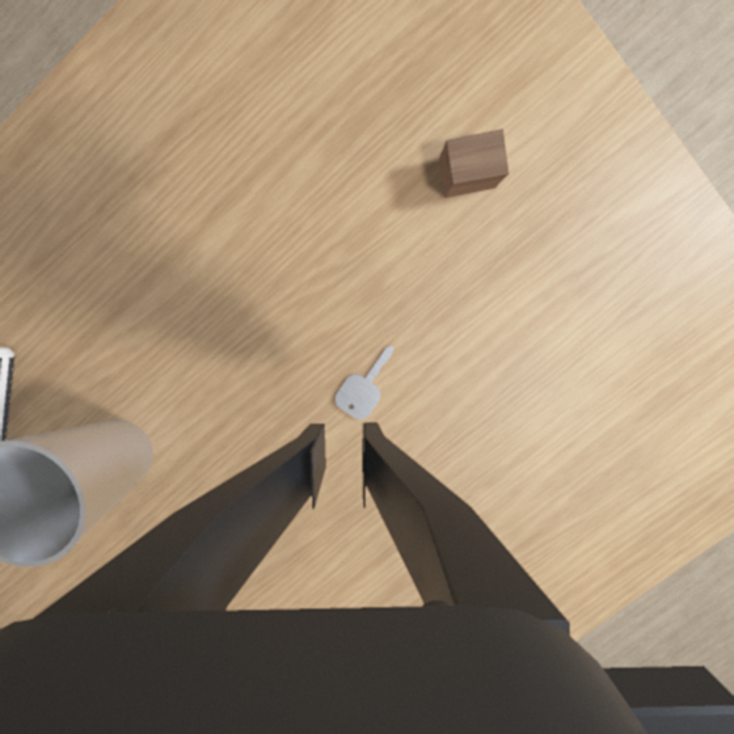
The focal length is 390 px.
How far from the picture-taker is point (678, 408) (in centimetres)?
27.5

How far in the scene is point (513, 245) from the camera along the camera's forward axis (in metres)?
0.26

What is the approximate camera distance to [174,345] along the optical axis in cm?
27.6

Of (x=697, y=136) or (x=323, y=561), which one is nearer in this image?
(x=323, y=561)

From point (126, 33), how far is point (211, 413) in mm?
255

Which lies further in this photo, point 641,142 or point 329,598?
point 329,598

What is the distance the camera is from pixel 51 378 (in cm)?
28.1

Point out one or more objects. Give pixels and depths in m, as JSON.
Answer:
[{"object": "block", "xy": [473, 163], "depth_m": 0.230}, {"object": "cup", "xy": [51, 494], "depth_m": 0.253}, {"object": "key", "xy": [362, 391], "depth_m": 0.275}]

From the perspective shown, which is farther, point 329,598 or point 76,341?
point 329,598

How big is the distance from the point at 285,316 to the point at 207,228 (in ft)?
0.26

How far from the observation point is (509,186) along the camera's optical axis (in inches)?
10.16

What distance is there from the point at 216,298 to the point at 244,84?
5.50 inches

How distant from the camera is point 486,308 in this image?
269 mm

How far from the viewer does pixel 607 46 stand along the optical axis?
0.806 ft

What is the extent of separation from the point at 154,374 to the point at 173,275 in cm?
7.2

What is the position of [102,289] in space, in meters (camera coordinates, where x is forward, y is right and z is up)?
(0.272, -0.186, 0.055)

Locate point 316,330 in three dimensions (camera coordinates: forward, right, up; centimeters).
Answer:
(27.3, -3.6, 2.5)

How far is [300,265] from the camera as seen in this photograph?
267mm
